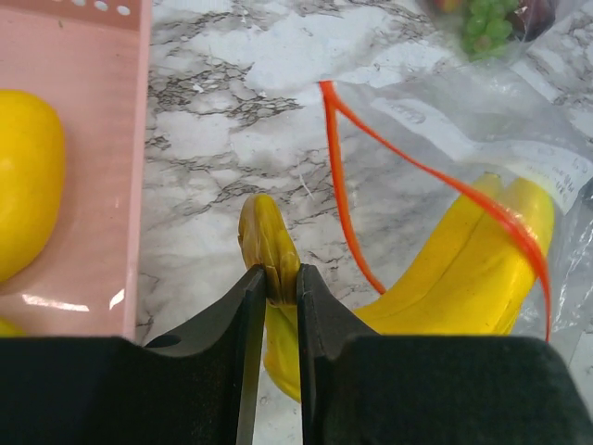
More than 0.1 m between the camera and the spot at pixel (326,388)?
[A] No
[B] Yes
[A]
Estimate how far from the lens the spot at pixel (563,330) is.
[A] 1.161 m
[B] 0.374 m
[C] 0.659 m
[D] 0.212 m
[B]
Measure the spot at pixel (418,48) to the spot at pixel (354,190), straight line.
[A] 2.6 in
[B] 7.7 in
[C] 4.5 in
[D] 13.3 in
[B]
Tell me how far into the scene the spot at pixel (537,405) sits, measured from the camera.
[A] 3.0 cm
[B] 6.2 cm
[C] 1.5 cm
[A]
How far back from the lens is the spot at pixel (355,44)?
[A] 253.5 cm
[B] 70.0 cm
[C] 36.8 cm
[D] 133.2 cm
[C]
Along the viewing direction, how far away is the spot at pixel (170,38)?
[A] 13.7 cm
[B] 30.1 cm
[B]
